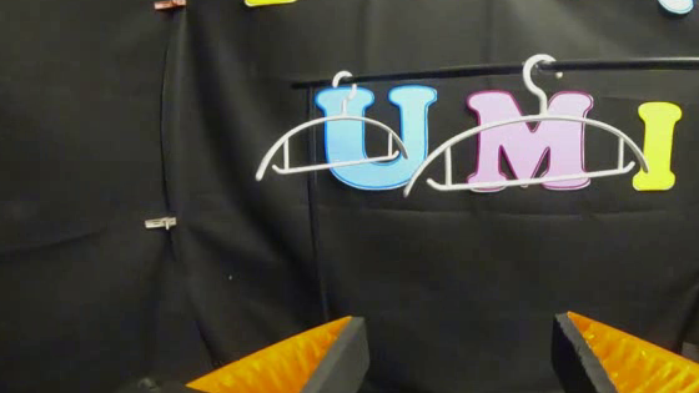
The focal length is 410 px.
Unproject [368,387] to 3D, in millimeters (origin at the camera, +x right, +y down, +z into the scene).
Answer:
(19, 759, 1258)

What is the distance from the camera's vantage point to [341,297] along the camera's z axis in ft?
3.882

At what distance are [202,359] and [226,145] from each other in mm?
883

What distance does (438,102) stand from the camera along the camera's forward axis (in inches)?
39.31

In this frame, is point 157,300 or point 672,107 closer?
point 672,107

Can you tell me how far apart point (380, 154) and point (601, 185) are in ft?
2.021

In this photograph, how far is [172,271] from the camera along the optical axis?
4.039 feet

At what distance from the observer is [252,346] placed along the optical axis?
4.263ft

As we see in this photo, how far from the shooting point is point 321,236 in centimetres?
114.8

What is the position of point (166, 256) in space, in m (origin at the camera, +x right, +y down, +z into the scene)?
(-0.611, 0.237, 1.209)

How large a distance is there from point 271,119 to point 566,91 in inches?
32.27

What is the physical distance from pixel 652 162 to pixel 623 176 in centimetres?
10.8

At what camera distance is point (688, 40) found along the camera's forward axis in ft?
2.607

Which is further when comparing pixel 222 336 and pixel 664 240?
pixel 222 336

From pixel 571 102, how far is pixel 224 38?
1025 mm

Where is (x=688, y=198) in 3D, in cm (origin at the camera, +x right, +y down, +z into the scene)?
(99.3, 5.1, 88.0)

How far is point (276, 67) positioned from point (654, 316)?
1.505 m

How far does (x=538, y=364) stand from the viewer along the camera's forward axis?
43.05 inches

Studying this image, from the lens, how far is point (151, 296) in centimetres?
112.8

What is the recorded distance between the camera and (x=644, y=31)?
0.828m
